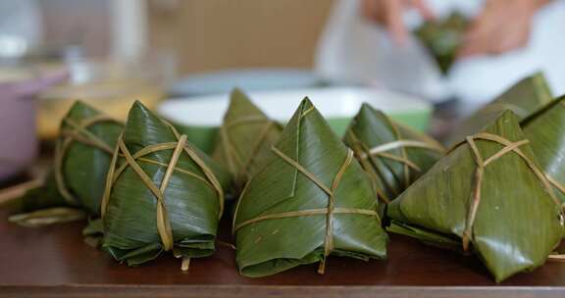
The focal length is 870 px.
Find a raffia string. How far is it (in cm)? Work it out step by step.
Location: (316, 211)
Opposite edges: (236, 213), (375, 211)
Size in pixels = sqrt((375 - 236)**2 + (213 - 211)**2) = 139 px
Actual size ~ 7.2 cm
Depth = focal length * actual size / size in pixels = 870 * 7.2 / 139 = 45.1 cm
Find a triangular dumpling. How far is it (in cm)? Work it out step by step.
Location: (306, 203)
Opposite edges: (273, 273), (337, 138)
Size in pixels = sqrt((337 - 273)**2 + (273 - 138)**2) = 149 px
Actual size ~ 7.9 cm
Depth = focal length * actual size / size in pixels = 870 * 7.9 / 149 = 46.1 cm
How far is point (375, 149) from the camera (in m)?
0.512
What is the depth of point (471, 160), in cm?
45.7
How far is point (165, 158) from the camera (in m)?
0.466
